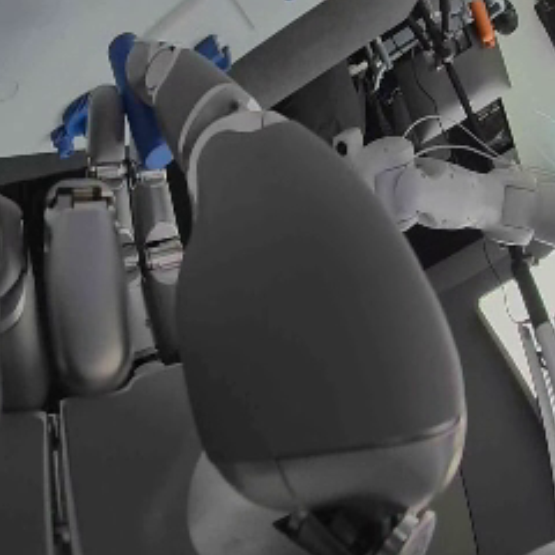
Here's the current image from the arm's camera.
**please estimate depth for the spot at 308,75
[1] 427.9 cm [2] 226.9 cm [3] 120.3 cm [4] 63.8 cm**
4

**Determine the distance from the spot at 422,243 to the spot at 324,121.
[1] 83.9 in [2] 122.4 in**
1

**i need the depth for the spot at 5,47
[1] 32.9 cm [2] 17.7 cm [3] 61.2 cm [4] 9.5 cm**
4

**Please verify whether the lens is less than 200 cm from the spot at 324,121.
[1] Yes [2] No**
1

